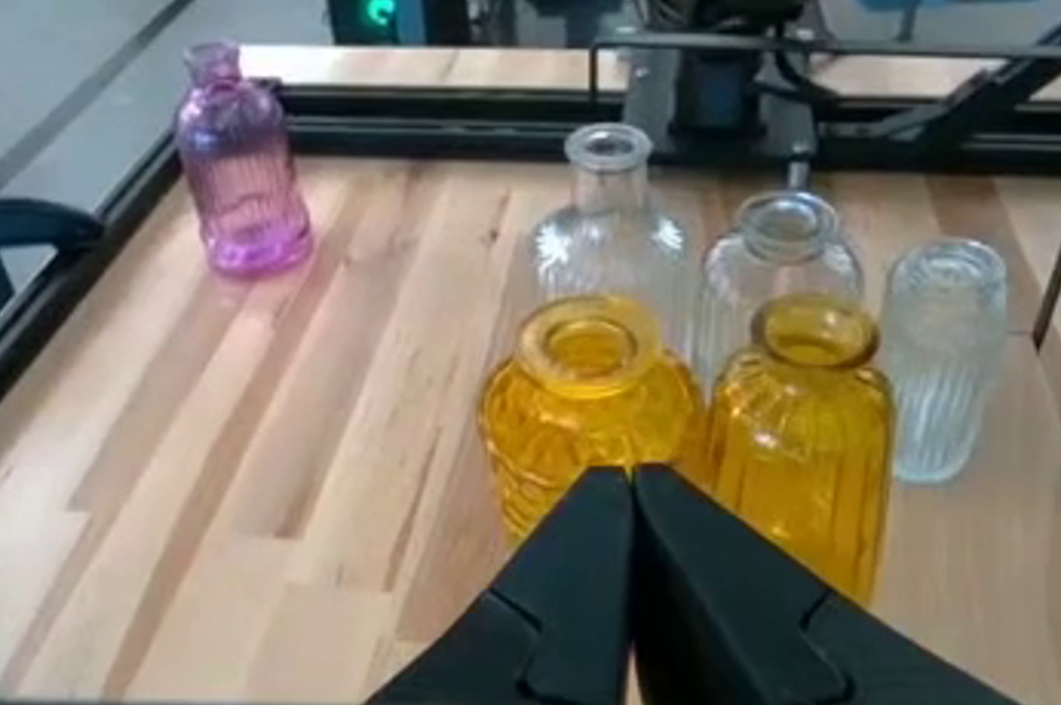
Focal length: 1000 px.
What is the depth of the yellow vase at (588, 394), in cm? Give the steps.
Physical size ≈ 6.3 cm
Endpoints: (486, 446), (670, 354)
Size in pixels = √((670 - 486)² + (446 - 354)²) = 206 px
Distance from the camera = focal length · physical size / size in pixels = 1000 · 6.3 / 206 = 30.6 cm
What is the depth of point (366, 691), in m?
0.377
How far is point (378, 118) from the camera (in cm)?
73.1
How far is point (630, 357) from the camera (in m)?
0.305
